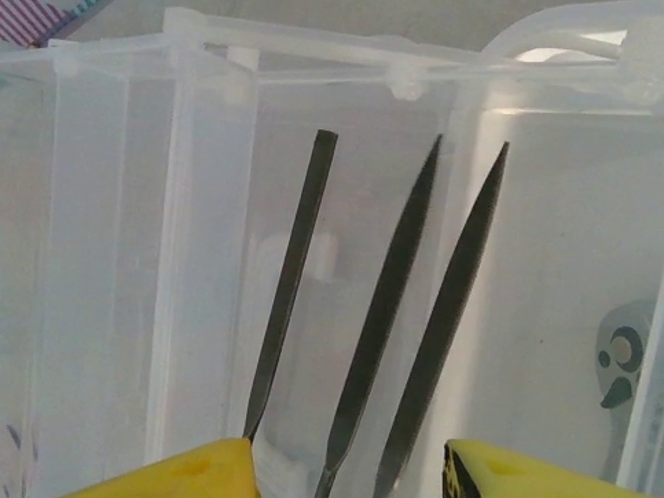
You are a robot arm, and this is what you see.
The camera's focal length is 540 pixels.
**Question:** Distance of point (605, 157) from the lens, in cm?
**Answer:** Roughly 17.4 cm from the viewpoint.

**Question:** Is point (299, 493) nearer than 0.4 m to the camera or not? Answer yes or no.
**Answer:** yes

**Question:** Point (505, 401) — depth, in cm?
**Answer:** Point (505, 401) sits about 19.7 cm away.

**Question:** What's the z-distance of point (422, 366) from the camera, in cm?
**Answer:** 13.2 cm from the camera.

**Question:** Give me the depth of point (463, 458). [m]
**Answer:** Point (463, 458) sits about 0.079 m away.

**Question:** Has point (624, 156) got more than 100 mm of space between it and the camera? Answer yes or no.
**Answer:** yes

